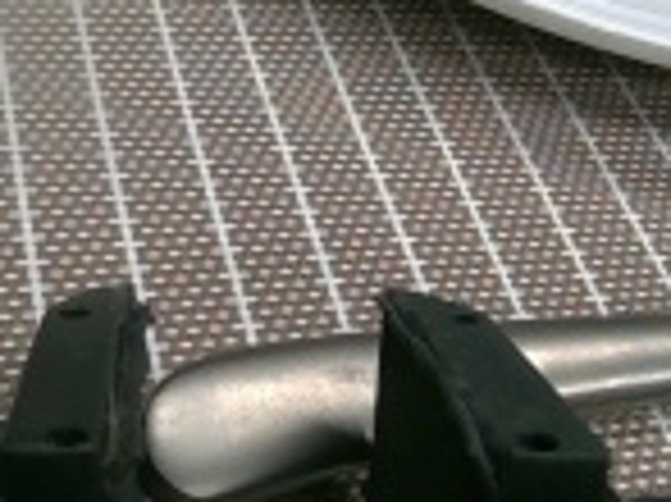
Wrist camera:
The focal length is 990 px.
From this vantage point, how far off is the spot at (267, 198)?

140 millimeters

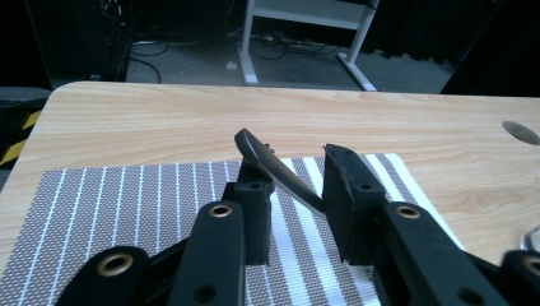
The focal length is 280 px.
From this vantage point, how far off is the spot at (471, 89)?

1283 millimeters

